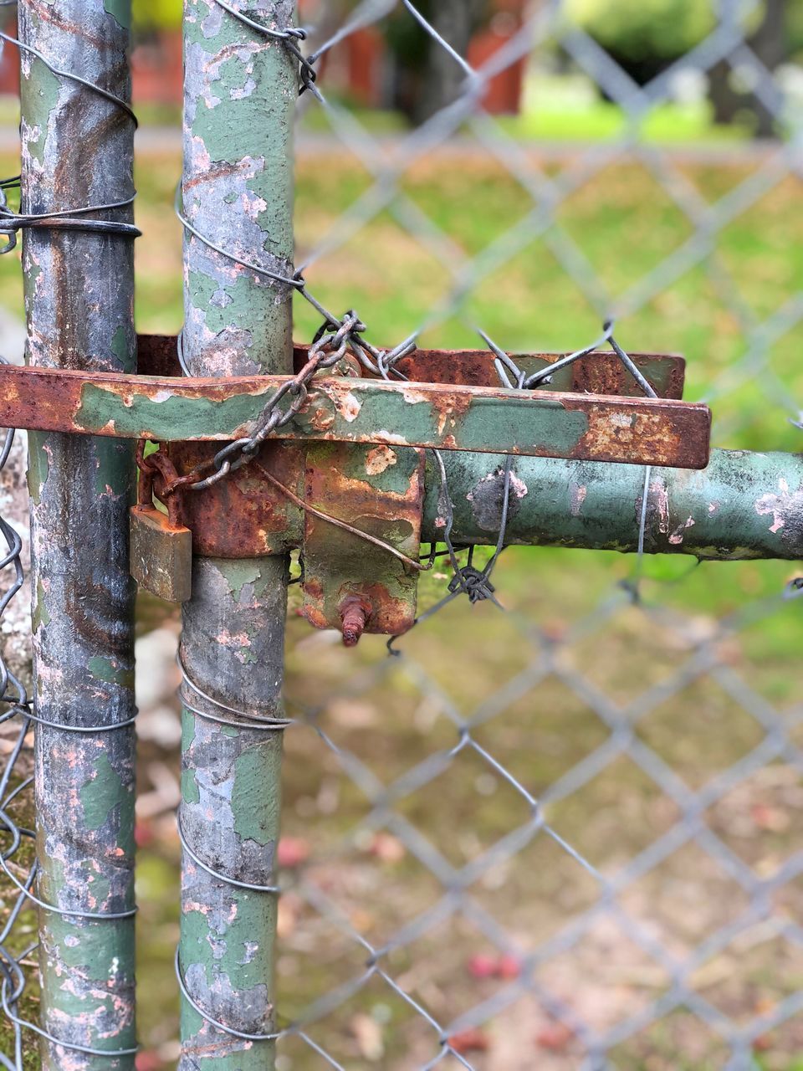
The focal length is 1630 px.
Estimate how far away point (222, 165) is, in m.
0.64
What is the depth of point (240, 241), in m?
0.65
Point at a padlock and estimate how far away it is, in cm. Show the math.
Pixel: (160, 546)
Opposite edges: (141, 471), (174, 601)
Size in the image = √((174 - 141)² + (601 - 471)²) = 134 px
True size ≈ 5.5 cm
Depth = focal length × true size / size in the image = 1630 × 5.5 / 134 = 66.9 cm
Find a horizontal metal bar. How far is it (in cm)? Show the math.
Pixel: (475, 370)
Opposite edges: (137, 352), (681, 378)
Size in the image = √((681 - 137)² + (378 - 352)²) = 545 px
True size ≈ 24.2 cm
Depth = focal length × true size / size in the image = 1630 × 24.2 / 545 = 72.4 cm
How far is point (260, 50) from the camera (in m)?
0.64
